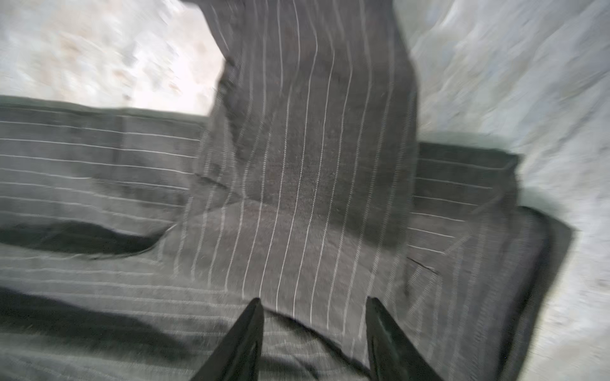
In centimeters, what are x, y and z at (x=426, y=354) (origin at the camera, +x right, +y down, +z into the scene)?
(8.9, 12.2, 16.8)

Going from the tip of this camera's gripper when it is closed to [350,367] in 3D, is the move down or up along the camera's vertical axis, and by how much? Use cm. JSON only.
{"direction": "down", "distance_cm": 8.4}

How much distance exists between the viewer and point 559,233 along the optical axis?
0.455 feet

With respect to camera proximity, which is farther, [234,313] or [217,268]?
[234,313]

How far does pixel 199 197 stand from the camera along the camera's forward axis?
0.161 m

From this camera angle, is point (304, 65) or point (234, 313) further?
point (234, 313)

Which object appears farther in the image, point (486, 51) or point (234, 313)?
point (234, 313)

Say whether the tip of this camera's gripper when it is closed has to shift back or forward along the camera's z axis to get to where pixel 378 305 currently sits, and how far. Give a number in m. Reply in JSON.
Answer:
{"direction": "back", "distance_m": 0.020}

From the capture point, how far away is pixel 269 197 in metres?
0.149

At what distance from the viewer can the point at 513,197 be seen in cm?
14.0

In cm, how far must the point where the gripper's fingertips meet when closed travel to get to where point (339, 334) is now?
9.4

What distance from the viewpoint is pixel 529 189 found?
0.511 ft

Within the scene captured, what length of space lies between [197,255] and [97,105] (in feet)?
0.456

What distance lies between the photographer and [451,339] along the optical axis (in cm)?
16.5

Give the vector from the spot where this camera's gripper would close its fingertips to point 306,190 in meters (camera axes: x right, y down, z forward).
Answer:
(-0.003, -0.048, 0.051)

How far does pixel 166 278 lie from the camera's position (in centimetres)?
18.2

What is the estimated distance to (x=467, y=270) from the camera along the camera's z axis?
0.509ft

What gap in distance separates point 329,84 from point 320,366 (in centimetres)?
20.1

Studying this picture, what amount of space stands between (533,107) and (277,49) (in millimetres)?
181

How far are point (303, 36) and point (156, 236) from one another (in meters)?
0.179

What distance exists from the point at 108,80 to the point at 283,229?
0.176 meters

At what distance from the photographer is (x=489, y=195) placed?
5.56 inches

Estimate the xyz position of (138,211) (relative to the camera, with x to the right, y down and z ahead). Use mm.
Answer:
(-136, 17, 168)

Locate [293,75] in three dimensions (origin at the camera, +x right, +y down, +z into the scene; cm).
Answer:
(-1.3, -7.2, 14.7)

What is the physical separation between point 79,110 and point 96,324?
6.71 inches
